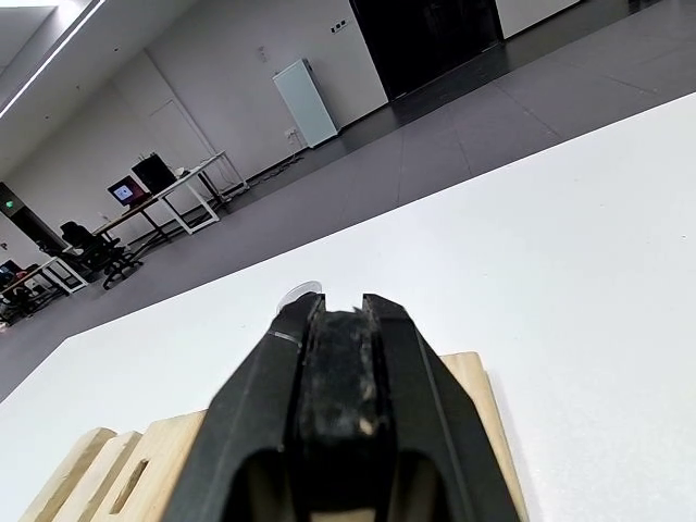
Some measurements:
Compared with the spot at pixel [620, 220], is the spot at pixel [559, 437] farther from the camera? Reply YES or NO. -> NO
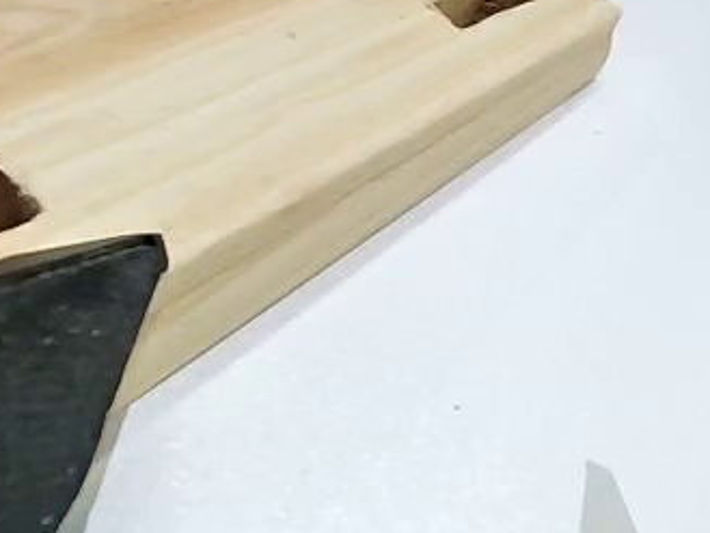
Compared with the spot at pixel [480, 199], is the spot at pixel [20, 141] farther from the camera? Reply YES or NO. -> NO
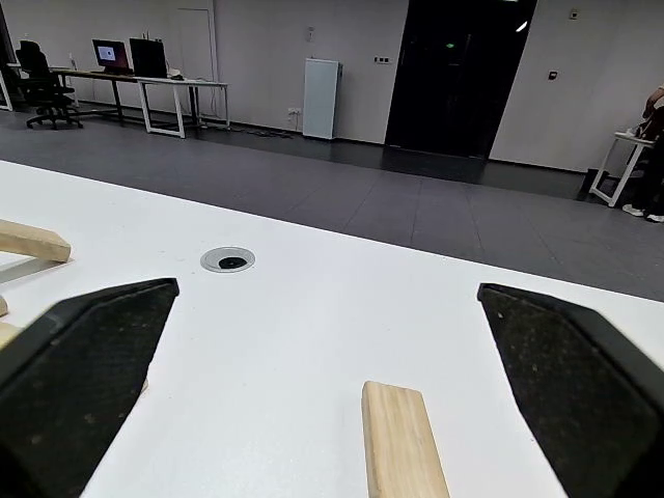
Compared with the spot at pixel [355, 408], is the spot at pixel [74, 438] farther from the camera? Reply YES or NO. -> NO
